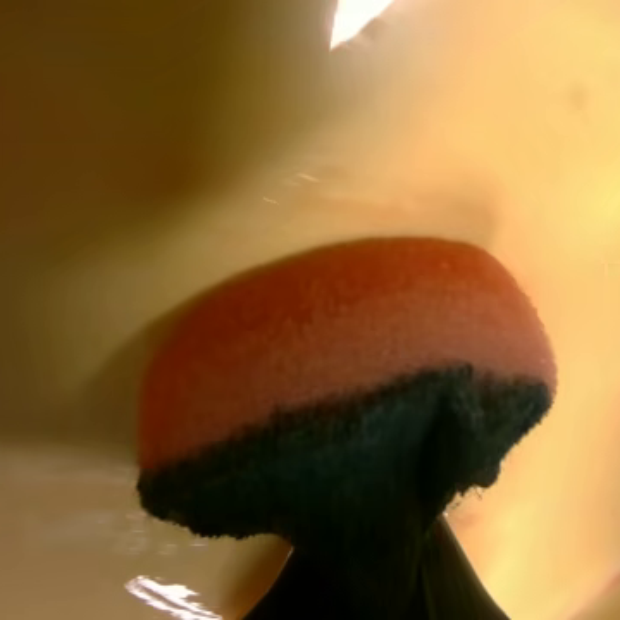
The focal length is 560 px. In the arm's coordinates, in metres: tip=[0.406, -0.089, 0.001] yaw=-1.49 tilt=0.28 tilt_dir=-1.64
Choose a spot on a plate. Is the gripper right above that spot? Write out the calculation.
Plate: pixel (600, 205)
Where the gripper would land: (363, 489)
Offset right in the picture ≈ 0.038 m
Offset up in the picture ≈ 0.048 m
Picture right, in the arm's axes = (cos(yaw), sin(yaw)) = (cos(-1.49), sin(-1.49)) = (0.081, -0.997)
Picture up, in the arm's axes = (-sin(yaw), cos(yaw)) = (0.997, 0.081)
Move = offset right × picture right + offset up × picture up = 0.038 × (0.081, -0.997) + 0.048 × (0.997, 0.081) = (0.051, -0.034) m
Goal = tip + move = (0.406, -0.089) + (0.051, -0.034) = (0.457, -0.123) m
Distance to move = √(0.051² + (-0.034)²) = 0.061 m
Lined up (within 0.02 m)? 0.061 ≥ 0.02, so no
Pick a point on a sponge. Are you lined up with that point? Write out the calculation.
Sponge: pixel (338, 345)
Where the gripper would land: (363, 489)
Offset right in the picture ≈ -0.005 m
Offset up in the picture ≈ 0.036 m
Picture right, in the arm's axes = (cos(yaw), sin(yaw)) = (cos(-1.49), sin(-1.49)) = (0.081, -0.997)
Picture up, in the arm's axes = (-sin(yaw), cos(yaw)) = (0.997, 0.081)
Move = offset right × picture right + offset up × picture up = -0.005 × (0.081, -0.997) + 0.036 × (0.997, 0.081) = (0.035, 0.008) m
Goal = tip + move = (0.406, -0.089) + (0.035, 0.008) = (0.441, -0.081) m
Distance to move = √(0.035² + 0.008²) = 0.036 m
Lined up (within 0.02 m)? 0.036 ≥ 0.02, so no
